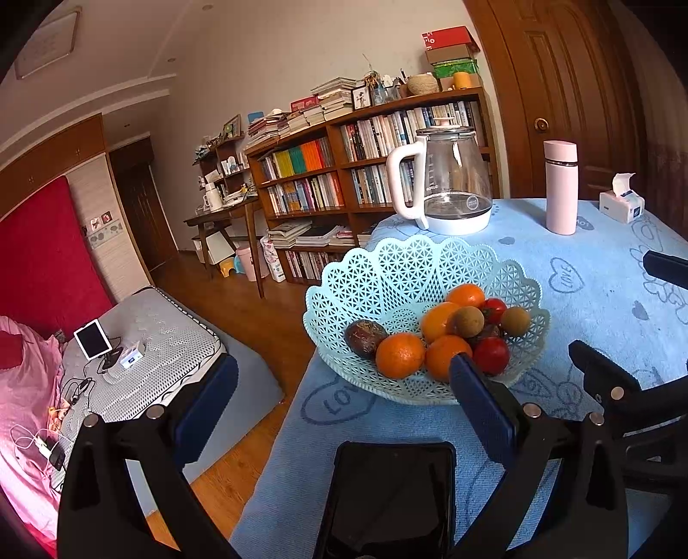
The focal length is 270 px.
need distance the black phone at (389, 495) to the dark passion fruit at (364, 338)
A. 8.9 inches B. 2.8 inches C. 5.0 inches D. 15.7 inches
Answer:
C
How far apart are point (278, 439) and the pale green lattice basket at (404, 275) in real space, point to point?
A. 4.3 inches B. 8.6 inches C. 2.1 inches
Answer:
B
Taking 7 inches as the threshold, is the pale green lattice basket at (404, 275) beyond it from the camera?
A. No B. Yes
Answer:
B
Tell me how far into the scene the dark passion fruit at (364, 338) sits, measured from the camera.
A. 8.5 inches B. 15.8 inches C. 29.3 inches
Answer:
A
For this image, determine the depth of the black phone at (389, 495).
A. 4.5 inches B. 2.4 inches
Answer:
A
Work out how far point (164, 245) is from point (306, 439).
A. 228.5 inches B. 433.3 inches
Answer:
A
